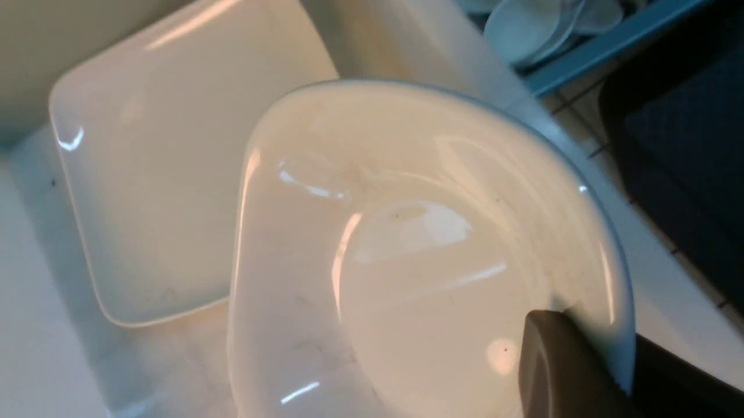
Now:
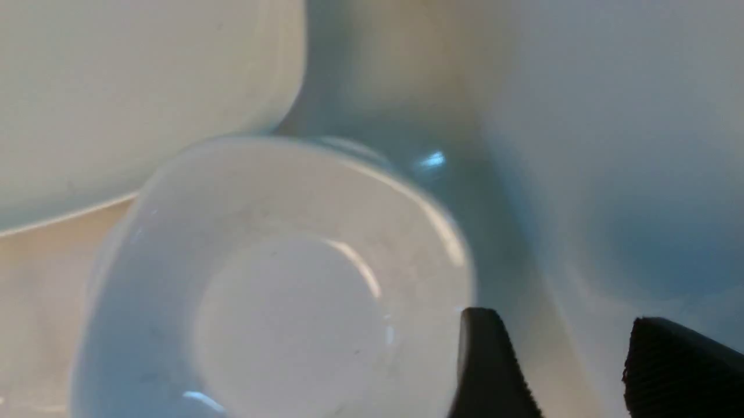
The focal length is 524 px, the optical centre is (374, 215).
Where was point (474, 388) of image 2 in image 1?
on the gripper
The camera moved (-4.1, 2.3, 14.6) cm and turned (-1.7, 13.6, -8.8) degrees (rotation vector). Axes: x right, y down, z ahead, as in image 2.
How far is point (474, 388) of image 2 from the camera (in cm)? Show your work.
In image 1: it moves with the camera, so can't triangulate
Estimated depth ≈ 8.1 cm
